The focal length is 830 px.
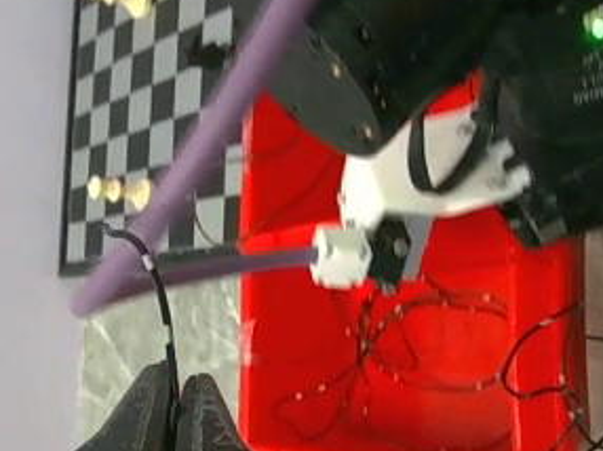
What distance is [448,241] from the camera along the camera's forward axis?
39.7 cm

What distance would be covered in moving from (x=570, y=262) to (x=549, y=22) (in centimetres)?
16.4

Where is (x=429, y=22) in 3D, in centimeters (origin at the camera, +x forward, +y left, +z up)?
(22.1, -3.2, 5.2)

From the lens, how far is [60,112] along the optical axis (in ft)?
2.668

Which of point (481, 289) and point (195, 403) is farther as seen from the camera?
point (481, 289)

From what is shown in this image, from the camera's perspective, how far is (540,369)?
38.5 centimetres

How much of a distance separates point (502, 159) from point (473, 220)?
89 millimetres

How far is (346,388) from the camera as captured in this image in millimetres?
516

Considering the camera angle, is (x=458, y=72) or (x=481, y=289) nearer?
(x=458, y=72)

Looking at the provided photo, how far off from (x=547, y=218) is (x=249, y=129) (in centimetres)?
24.5

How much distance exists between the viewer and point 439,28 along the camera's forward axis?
223 millimetres

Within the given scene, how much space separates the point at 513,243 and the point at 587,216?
0.285 feet

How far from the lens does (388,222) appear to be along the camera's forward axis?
0.312 metres

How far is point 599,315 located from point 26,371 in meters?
0.544

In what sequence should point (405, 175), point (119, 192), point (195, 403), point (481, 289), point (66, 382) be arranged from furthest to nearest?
point (66, 382) > point (119, 192) > point (481, 289) > point (405, 175) > point (195, 403)

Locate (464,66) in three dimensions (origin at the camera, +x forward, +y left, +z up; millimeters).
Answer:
(237, -44, 43)

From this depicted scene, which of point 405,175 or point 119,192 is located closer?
point 405,175

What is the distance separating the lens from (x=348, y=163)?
0.324 m

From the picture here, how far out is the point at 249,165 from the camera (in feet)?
1.618

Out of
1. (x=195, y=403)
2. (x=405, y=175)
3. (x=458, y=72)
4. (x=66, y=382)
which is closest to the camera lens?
(x=195, y=403)

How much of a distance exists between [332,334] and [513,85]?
0.258m

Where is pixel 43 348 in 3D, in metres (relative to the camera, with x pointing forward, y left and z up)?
(0.774, 0.250, -0.119)

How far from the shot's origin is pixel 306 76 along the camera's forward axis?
228mm
